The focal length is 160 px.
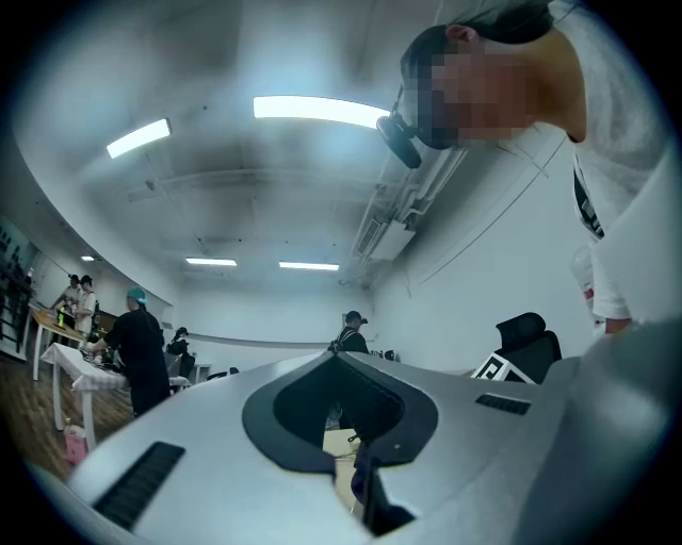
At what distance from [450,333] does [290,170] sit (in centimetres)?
329.9

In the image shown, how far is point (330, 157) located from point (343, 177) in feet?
1.16

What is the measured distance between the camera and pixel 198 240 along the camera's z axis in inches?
119.77

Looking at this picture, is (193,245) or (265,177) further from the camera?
(193,245)

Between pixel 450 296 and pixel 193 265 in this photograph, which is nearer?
pixel 450 296

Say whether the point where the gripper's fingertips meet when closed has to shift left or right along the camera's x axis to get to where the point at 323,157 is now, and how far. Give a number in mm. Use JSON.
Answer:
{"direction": "left", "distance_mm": 220}

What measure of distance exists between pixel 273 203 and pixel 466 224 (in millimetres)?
3010

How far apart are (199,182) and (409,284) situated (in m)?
4.24

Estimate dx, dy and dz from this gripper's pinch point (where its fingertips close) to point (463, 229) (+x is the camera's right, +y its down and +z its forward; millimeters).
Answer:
(1653, -621, 1667)

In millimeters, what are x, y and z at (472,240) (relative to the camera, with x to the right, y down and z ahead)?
(1679, -400, 1635)

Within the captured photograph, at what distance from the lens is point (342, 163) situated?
2.14m

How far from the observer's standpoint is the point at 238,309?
12.913 feet

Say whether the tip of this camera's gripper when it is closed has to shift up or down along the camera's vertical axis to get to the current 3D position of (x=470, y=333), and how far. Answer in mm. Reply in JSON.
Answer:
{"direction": "down", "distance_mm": 719}

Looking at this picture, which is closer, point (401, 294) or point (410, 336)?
point (410, 336)

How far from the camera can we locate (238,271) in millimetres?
4188

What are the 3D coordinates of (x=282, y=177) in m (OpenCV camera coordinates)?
(-0.852, -1.473, 2.201)

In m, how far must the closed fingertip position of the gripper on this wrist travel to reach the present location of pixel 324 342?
4.42

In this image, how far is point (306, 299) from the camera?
447.2 cm

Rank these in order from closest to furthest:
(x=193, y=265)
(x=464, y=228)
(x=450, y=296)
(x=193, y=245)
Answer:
(x=464, y=228) → (x=450, y=296) → (x=193, y=245) → (x=193, y=265)

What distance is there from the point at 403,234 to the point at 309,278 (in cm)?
304.1

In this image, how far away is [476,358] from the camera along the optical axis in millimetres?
1430

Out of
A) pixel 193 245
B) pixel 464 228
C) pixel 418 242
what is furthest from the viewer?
pixel 193 245

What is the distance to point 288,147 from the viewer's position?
1.86 meters

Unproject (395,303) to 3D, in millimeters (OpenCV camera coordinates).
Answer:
(1308, 725, 3465)

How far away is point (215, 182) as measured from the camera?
2.05m

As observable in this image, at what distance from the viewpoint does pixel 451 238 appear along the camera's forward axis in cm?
198.6

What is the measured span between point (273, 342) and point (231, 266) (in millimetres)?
2349
